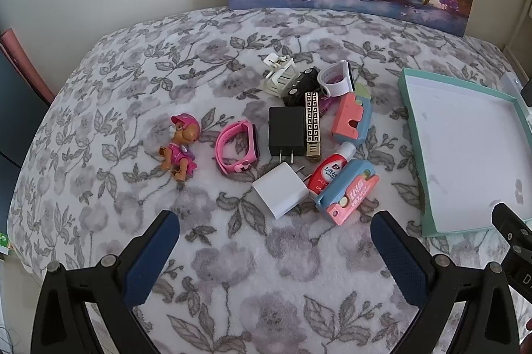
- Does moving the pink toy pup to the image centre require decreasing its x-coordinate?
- no
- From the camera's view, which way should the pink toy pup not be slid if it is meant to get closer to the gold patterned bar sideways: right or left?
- left
